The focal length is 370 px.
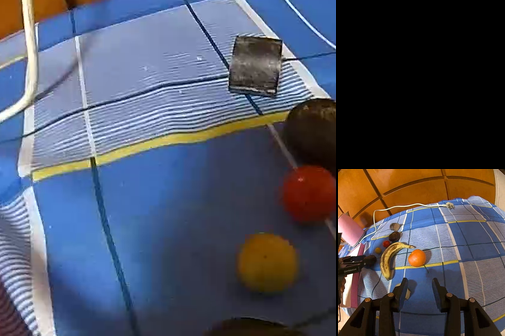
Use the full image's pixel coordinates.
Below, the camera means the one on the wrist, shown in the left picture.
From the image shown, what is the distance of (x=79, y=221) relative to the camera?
169 mm

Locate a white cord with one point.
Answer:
[33,38]

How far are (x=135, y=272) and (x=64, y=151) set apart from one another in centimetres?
8.7

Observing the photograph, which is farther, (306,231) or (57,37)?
(57,37)

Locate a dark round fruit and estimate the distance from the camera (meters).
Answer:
(327, 134), 0.160 meters

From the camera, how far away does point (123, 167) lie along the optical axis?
0.616 ft

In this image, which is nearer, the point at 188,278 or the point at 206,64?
the point at 188,278

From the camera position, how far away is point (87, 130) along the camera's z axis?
210mm

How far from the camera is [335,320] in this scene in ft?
0.406

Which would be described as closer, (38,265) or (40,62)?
(38,265)

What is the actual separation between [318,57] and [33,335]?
23.3 centimetres

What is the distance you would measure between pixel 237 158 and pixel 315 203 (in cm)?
5.1

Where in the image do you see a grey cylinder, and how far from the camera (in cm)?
[255, 64], 19.1 cm

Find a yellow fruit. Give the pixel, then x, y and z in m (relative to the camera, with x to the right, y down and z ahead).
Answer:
[266, 262], at (0.036, 0.034, 0.127)

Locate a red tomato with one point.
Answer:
[309,194]

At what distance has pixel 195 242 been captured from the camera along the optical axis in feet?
0.509

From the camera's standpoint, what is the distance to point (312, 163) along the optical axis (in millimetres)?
165

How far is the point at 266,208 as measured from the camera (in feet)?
0.533

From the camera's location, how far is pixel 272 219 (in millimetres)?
158

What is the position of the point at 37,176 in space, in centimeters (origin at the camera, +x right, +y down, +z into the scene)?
(-6.9, 0.1, 18.8)

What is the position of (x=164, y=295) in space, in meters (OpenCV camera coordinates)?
(-0.002, 0.050, 0.141)

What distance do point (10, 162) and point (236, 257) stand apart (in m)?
0.138
